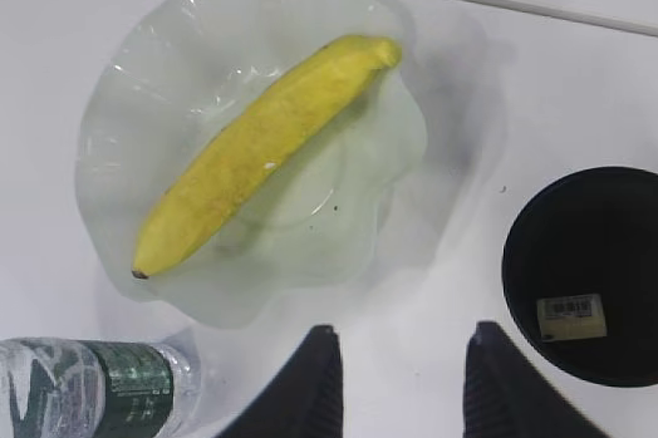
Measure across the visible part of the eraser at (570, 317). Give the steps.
Physical size ≈ 2.2 cm
Edge pixels: (569, 297), (573, 339)
Size in pixels = √((573 − 569)² + (339 − 297)²) = 42 px
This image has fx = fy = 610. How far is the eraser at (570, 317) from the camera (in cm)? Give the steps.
Depth = focal length × physical size ÷ size in pixels = 610 × 2.2 ÷ 42 = 32.0 cm
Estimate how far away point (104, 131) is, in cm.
39.4
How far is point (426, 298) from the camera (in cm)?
35.5
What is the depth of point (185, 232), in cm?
35.5
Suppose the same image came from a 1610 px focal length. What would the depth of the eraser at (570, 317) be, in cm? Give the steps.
Depth = focal length × physical size ÷ size in pixels = 1610 × 2.2 ÷ 42 = 84.3 cm
